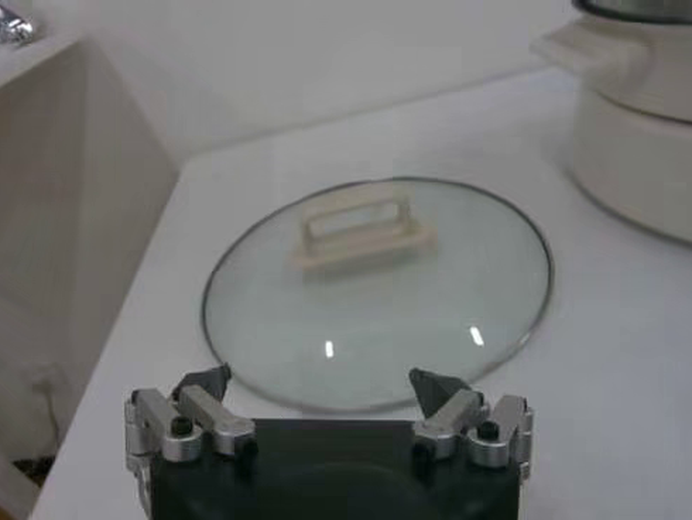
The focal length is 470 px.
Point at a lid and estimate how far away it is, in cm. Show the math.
Pixel: (389, 279)
Edge pixels: (212, 347), (541, 237)
Apparent span = √((541 − 212)² + (347 − 237)²) = 347 px
Physical span ≈ 26.9 cm
Distance = focal length × physical span ÷ apparent span = 470 × 26.9 ÷ 347 = 36.4 cm
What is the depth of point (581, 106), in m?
0.370
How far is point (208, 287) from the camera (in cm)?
42.0
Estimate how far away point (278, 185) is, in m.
0.550
